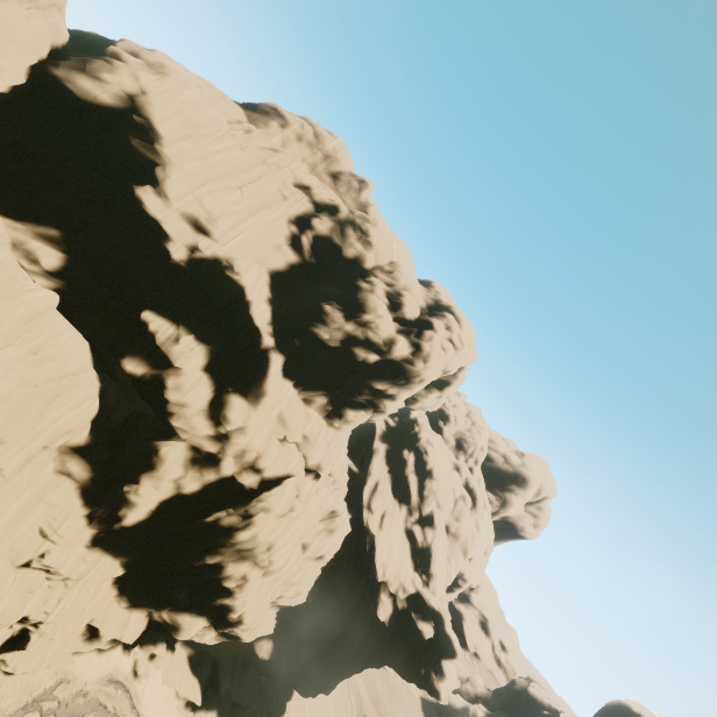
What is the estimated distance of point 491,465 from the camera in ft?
231

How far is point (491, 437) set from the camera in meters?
74.5

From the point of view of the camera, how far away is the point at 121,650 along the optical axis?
1017 inches

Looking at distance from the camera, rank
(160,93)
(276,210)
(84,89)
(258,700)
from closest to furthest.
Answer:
1. (84,89)
2. (160,93)
3. (276,210)
4. (258,700)

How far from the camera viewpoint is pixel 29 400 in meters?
18.6

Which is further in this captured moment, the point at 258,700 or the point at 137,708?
the point at 258,700

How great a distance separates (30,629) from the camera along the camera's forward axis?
19361 millimetres

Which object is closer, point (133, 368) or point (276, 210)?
point (133, 368)

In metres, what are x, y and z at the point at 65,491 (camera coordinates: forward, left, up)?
(21.00, 16.57, -7.53)

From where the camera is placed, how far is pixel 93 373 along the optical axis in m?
22.9

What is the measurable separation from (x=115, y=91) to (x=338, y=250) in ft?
62.5

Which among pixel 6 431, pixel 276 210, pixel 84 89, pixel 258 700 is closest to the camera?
pixel 6 431

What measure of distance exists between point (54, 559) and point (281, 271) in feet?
77.8

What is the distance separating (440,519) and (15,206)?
165 feet

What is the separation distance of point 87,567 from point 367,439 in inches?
1380

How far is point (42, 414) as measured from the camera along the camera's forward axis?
19.2 meters

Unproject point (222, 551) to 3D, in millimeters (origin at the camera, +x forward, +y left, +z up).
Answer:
(25314, 9227, -13097)

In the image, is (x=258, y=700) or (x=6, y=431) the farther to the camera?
(x=258, y=700)

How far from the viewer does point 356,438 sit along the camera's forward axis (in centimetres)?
5341

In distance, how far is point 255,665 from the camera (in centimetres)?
3446

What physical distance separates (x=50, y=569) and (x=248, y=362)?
15.9m

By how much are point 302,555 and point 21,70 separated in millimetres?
39677

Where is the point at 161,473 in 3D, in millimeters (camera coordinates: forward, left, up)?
(22963, 12195, -7072)
